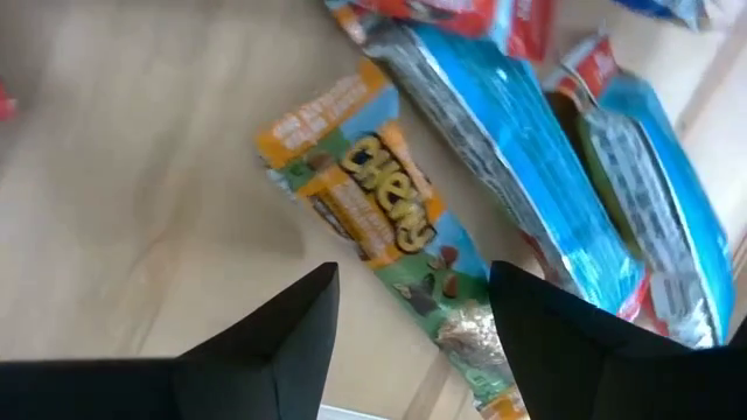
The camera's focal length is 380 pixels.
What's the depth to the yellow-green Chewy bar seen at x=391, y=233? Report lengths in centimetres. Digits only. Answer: 11
